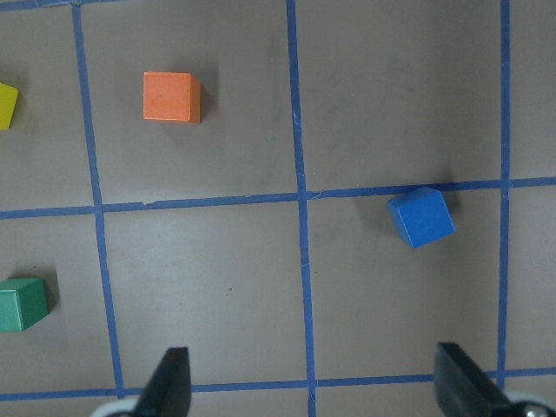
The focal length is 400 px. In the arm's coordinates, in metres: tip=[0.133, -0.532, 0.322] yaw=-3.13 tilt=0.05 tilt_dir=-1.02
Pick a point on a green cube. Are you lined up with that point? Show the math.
Green cube: at (23, 307)
Going straight down, the gripper lands at: (297, 237)
Offset right in the image ≈ -0.314 m
Offset up in the image ≈ -0.071 m
Image right, in the arm's axes = (cos(yaw), sin(yaw)) = (cos(-3.13), sin(-3.13)) = (-1.000, -0.012)
Image up, in the arm's axes = (-sin(yaw), cos(yaw)) = (0.012, -1.000)
Move = offset right * image right + offset up * image up = -0.314 * (-1.000, -0.012) + (-0.071) * (0.012, -1.000) = (0.313, 0.075) m
Goal = tip + move = (0.133, -0.532) + (0.313, 0.075) = (0.446, -0.457) m
Length of the move = sqrt(0.313^2 + 0.075^2) = 0.322 m
Lined up (within 0.02 m)? 0.322 >= 0.02, so no
